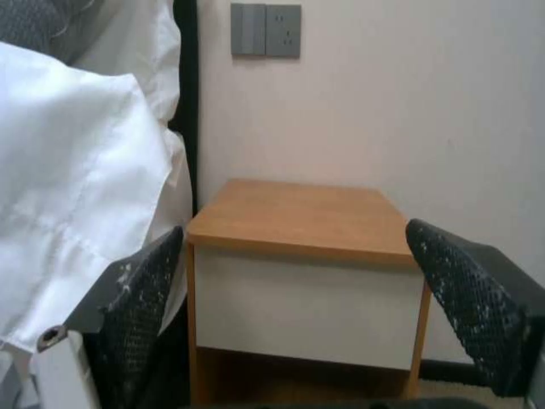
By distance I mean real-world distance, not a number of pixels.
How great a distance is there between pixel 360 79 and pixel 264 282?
0.464 m

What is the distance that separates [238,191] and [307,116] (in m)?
0.235

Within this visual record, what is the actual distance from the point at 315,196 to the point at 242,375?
39.6cm

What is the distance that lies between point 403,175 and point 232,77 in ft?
1.598

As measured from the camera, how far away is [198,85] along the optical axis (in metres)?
0.702

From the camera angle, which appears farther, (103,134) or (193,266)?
(193,266)

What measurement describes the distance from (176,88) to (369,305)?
0.503m

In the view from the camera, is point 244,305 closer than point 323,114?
Yes

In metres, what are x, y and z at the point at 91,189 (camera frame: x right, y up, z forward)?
(-0.104, 0.009, 0.157)

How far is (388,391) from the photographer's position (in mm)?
571

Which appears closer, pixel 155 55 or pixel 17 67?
pixel 17 67

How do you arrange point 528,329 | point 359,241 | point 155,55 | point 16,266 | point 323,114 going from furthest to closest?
point 323,114
point 155,55
point 359,241
point 16,266
point 528,329

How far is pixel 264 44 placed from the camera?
2.230ft

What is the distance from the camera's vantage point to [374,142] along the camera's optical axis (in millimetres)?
717

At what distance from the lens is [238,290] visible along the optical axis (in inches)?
18.54

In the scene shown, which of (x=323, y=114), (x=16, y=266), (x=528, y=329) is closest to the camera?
(x=528, y=329)

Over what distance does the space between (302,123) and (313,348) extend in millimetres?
421

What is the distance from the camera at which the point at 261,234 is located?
1.498 ft

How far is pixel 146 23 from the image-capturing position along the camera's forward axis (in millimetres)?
544

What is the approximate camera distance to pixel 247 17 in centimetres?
66.9

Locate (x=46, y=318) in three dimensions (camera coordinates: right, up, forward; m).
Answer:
(-0.119, -0.043, 0.144)

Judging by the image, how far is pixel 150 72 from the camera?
554 millimetres

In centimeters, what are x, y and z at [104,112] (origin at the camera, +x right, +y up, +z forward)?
(-10.2, 4.4, 16.5)
